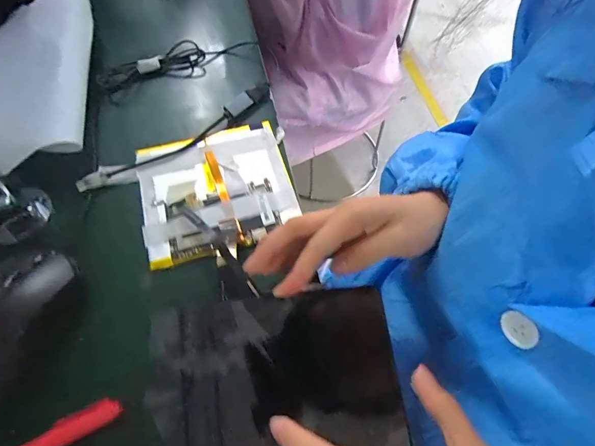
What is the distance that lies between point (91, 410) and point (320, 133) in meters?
0.713

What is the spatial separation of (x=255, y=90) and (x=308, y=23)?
0.757ft

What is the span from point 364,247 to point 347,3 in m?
0.403

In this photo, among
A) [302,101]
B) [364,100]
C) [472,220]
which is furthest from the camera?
[364,100]

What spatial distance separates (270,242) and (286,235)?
0.012 m

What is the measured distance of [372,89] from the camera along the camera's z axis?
798mm

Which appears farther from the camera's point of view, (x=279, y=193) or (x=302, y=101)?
(x=302, y=101)

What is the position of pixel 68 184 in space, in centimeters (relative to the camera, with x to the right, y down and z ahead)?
(-19.8, -3.3, 31.8)

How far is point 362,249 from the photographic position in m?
0.244

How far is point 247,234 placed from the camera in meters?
0.299

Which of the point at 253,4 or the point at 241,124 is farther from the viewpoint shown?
the point at 253,4

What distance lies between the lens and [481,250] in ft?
0.740

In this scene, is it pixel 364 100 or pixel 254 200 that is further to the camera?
pixel 364 100

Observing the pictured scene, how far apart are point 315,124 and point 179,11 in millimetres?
318

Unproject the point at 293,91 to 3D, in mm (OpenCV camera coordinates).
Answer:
(-7, -248, 687)

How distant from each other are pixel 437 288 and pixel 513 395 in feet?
0.252

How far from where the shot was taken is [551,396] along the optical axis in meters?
0.174

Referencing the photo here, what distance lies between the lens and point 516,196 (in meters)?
0.205

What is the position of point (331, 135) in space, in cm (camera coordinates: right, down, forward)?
(8.3, -21.5, 89.2)

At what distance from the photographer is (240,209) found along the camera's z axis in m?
0.310

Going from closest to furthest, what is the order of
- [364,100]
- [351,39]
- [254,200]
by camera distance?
[254,200] < [351,39] < [364,100]

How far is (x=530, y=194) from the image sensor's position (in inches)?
7.68

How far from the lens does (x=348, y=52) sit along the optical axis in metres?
0.600
